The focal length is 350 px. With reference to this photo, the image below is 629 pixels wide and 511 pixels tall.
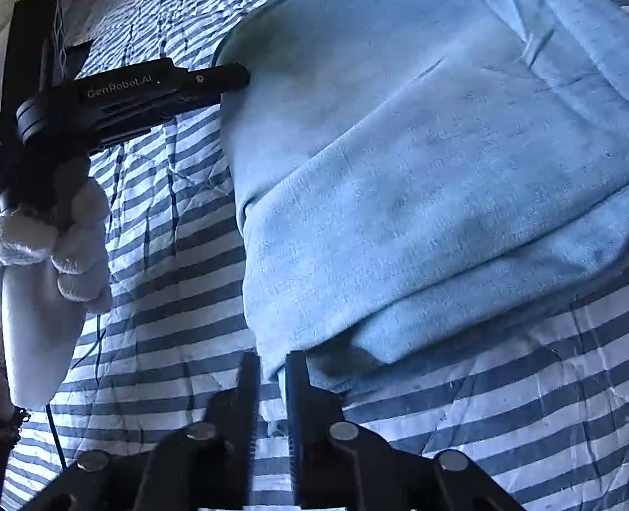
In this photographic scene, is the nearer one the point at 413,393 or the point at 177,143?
the point at 413,393

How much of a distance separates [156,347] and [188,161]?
0.144 m

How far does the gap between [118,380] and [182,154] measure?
190mm

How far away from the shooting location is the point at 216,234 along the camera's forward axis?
0.230 metres

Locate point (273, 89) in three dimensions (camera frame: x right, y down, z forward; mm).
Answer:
(-24, -108, 212)

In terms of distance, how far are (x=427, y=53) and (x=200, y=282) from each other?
0.673ft

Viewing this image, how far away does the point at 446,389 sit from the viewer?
0.523 feet

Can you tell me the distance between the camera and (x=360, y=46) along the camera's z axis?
19.8 cm

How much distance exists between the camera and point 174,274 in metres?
0.236

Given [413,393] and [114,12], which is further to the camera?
[114,12]

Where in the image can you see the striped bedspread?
(556, 417)

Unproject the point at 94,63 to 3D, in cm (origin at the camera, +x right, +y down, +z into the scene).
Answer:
(-34.7, -32.2, 43.4)

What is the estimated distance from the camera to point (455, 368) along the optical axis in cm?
16.0

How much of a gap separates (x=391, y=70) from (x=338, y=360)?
6.41 inches

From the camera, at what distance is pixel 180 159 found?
264mm

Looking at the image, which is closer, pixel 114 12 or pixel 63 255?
pixel 63 255

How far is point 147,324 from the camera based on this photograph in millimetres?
236

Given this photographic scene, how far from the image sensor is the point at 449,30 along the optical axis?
0.581ft
